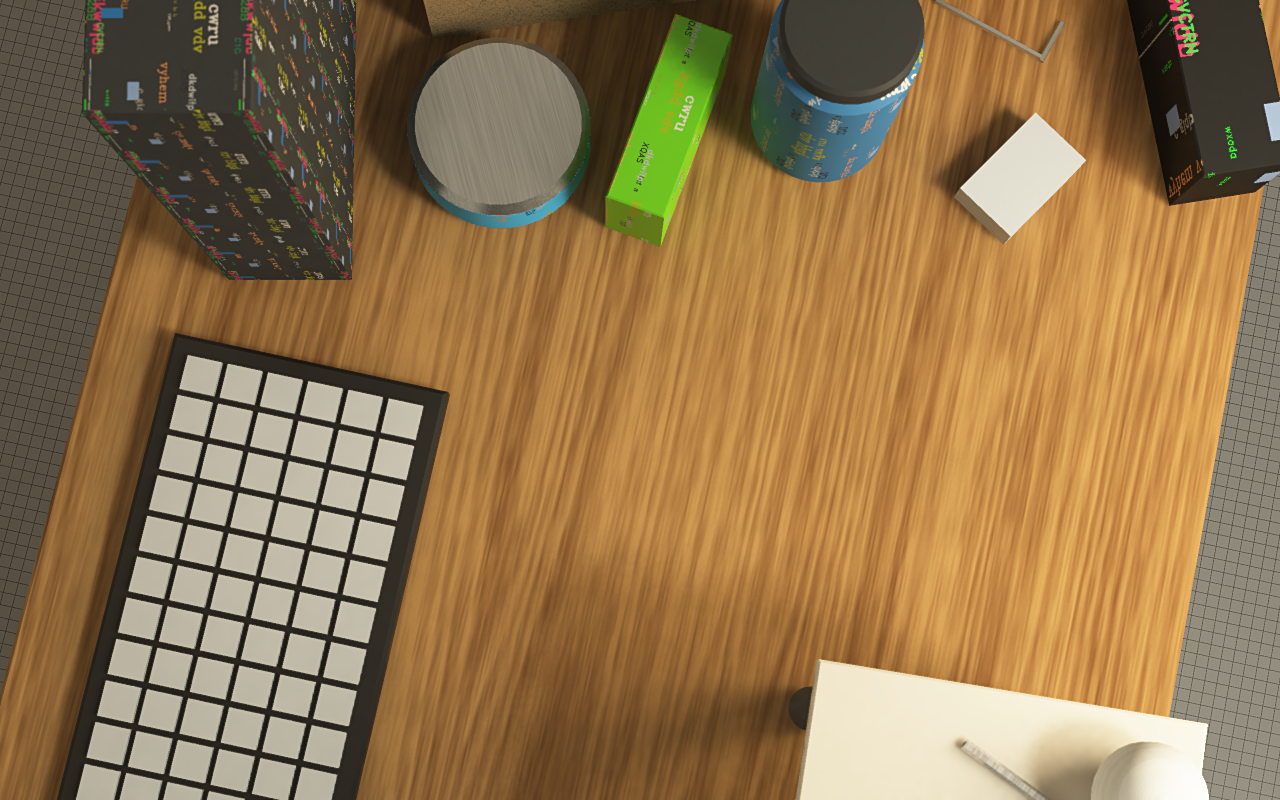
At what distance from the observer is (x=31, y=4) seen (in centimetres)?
176.2

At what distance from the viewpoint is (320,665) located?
36.70 inches

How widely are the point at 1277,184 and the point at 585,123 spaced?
0.990 meters

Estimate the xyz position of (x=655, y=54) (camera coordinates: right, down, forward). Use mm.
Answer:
(7, -166, 991)

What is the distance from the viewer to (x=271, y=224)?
85.8cm

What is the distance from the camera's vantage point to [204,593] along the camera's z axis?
3.061 feet

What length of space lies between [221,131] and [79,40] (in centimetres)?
111.2

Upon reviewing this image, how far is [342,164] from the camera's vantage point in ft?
3.074

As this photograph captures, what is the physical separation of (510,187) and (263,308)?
0.132 meters

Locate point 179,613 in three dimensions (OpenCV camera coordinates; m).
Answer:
(-0.208, 0.097, 0.931)

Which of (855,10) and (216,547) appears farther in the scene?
(216,547)

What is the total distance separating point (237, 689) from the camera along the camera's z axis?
0.927 m

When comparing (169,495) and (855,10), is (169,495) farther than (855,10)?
Yes

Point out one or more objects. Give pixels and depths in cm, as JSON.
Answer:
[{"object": "can", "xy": [499, 132], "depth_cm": 94.8}, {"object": "block", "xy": [1019, 178], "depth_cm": 96.7}]

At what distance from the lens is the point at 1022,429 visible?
0.968 m

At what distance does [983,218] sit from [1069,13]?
0.114 meters

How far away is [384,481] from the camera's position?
94.5 centimetres

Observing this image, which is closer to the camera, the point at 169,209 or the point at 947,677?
the point at 169,209
